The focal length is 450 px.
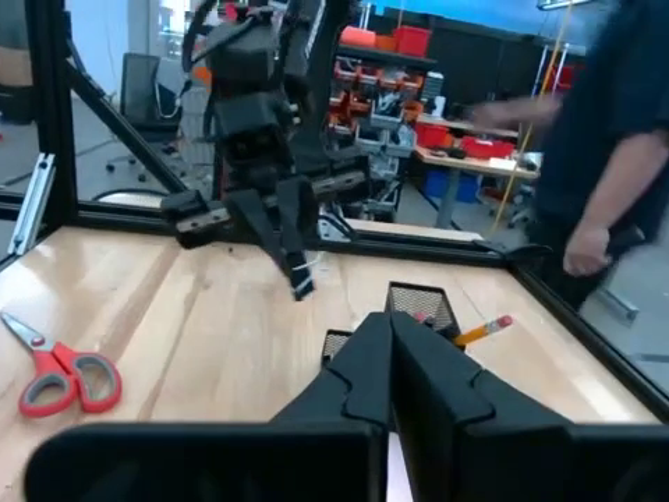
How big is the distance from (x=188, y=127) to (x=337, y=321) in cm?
224.7

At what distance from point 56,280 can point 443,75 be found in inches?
147.74

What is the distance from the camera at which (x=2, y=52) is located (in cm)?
349.8

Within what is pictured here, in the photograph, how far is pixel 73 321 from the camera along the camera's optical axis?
0.462m

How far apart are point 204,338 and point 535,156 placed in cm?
234.6

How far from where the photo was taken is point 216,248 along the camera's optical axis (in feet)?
2.222

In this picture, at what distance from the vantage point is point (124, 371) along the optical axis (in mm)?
404

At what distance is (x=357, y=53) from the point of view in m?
2.061

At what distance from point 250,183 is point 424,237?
1.609 feet

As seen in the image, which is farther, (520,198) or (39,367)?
(520,198)

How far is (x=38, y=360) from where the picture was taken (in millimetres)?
389

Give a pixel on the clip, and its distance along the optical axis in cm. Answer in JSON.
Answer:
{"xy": [300, 279], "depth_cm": 35.6}

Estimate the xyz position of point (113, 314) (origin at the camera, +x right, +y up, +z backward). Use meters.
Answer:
(-0.235, -0.068, -0.483)

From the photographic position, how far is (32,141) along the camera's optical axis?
3.759 meters

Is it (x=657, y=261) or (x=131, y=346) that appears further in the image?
(x=657, y=261)

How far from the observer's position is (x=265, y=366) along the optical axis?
44.1 centimetres

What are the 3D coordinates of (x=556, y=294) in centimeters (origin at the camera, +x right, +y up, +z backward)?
(32.7, -6.5, -65.7)

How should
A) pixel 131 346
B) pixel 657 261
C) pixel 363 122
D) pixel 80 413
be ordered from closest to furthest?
pixel 80 413, pixel 131 346, pixel 363 122, pixel 657 261
